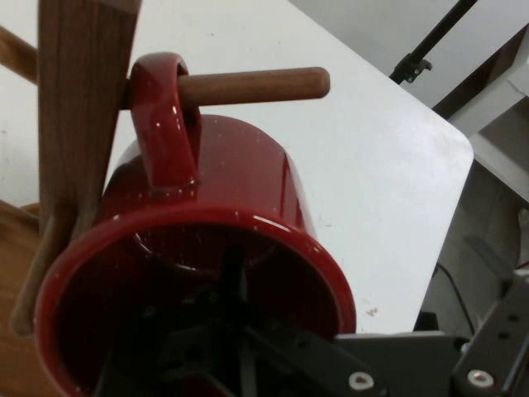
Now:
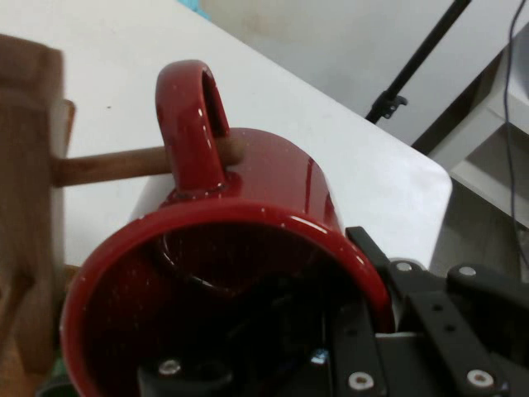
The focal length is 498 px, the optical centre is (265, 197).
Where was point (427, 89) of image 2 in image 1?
[449, 57]
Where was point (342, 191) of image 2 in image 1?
[364, 153]
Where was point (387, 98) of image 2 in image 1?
[411, 61]
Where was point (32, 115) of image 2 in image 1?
[117, 21]
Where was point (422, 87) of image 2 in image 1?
[444, 54]
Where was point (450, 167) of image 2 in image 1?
hidden
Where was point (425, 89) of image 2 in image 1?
[447, 57]
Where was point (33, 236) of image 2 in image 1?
[87, 163]
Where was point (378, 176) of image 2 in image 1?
[402, 141]
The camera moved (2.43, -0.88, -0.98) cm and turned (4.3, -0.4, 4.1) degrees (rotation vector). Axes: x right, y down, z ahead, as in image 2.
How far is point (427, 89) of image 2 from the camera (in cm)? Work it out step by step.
Match in image 1: (449, 57)
Lens distortion: small
Corrected for the turn = (449, 57) rotated by (-4.3, 0.4, -4.1) degrees = (440, 84)
Parallax in x = 440 - 427 = 13 px
Pixels from centre = 440 - 265 = 175 px
Depth = (focal length · move right - pixels from centre · move ahead) / parallax = (498 · 2.43 - 175 · (-0.98)) / 13 = (1210.14 - (-171.5)) / 13 = 1381.64 / 13 = 106.3 cm
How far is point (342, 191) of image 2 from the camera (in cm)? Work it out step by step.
Match in image 1: (364, 153)
Lens distortion: small
Corrected for the turn = (364, 153) rotated by (-4.3, 0.4, -4.1) degrees = (365, 183)
Parallax in x = 365 - 342 = 23 px
Pixels from centre = 365 - 265 = 100 px
Depth = (focal length · move right - pixels from centre · move ahead) / parallax = (498 · 2.43 - 100 · (-0.98)) / 23 = (1210.14 - (-98)) / 23 = 1308.14 / 23 = 56.9 cm
